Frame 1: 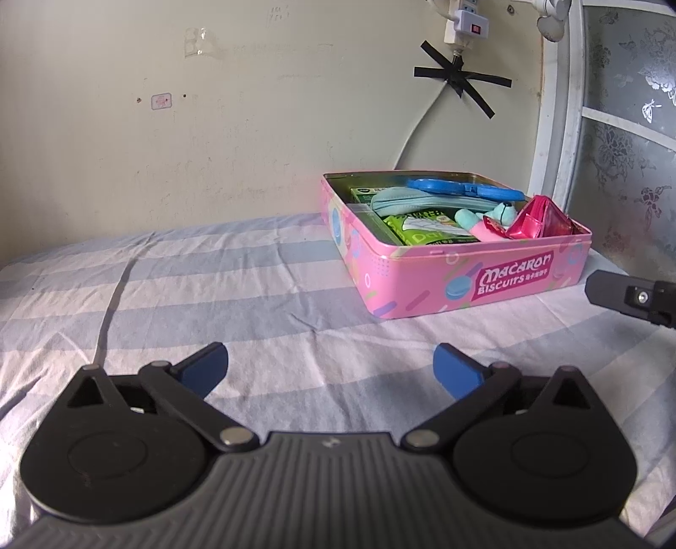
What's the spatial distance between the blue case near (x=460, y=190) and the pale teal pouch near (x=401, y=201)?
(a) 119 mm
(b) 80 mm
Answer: (b)
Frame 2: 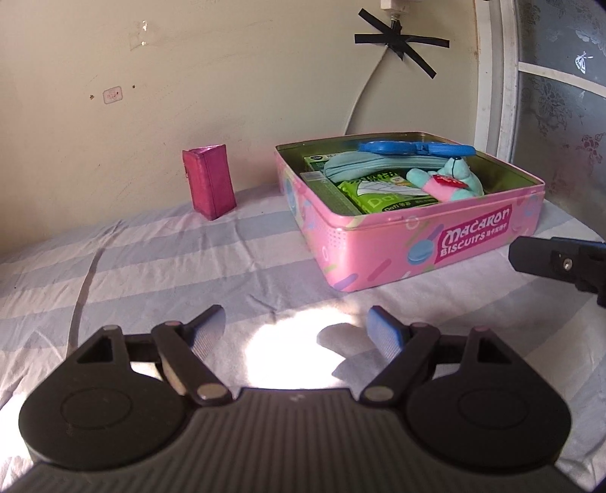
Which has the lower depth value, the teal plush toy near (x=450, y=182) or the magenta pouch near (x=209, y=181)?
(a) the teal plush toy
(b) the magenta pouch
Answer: (a)
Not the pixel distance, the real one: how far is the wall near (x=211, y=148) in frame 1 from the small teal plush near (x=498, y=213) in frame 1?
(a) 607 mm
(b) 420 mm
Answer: (b)
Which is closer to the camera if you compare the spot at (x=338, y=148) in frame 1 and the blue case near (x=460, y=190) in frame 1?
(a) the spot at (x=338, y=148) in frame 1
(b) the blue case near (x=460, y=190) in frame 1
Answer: (b)
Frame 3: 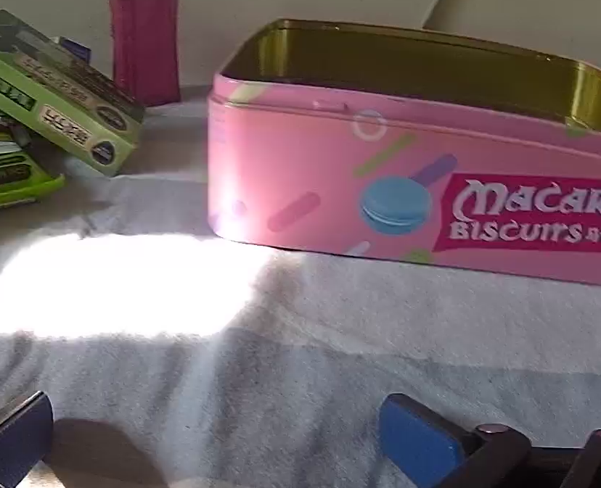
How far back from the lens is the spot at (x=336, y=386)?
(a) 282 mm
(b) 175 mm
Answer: (b)
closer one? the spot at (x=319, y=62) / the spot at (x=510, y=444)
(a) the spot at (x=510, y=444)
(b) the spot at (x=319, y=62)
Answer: (a)
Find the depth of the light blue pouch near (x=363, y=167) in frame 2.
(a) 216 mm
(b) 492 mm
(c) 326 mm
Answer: (c)
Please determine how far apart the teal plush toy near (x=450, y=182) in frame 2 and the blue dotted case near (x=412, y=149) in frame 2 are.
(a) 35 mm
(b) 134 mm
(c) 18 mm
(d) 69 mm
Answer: (d)
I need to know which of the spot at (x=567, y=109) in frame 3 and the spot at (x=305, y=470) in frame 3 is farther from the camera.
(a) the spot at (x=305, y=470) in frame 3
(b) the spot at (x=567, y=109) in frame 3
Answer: (b)
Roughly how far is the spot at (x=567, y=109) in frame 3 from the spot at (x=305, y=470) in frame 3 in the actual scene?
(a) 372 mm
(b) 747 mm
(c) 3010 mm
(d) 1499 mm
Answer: (a)
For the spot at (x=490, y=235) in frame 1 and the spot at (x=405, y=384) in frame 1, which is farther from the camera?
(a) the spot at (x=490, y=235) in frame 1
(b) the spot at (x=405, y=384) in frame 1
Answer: (a)
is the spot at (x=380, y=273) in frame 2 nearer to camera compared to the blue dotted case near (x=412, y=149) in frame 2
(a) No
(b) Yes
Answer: (b)
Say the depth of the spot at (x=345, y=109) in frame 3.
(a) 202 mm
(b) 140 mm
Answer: (a)
